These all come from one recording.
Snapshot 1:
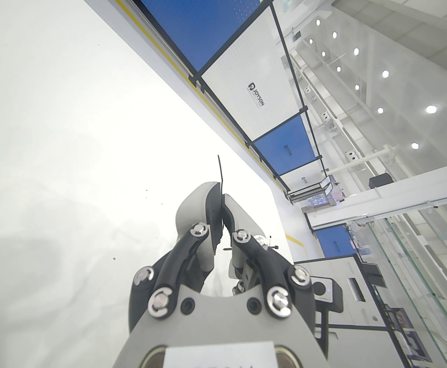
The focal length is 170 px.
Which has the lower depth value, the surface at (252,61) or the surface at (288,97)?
the surface at (252,61)

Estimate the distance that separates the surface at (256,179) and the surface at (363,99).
6.39 meters

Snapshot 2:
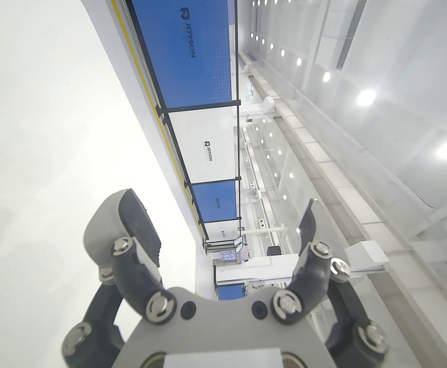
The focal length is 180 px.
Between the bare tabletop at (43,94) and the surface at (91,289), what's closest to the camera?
the bare tabletop at (43,94)

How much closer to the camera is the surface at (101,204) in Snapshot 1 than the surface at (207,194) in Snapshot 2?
3.04 meters

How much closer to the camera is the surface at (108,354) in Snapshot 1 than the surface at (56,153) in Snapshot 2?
0.09 meters

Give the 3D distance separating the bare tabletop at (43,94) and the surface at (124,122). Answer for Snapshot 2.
0.18 meters

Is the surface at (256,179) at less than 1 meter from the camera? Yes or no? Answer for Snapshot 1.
yes

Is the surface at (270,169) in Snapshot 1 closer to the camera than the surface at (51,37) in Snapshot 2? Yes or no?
no

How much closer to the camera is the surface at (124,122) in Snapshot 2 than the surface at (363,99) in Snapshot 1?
4.26 meters

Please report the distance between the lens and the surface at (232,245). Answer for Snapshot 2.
3.78 meters

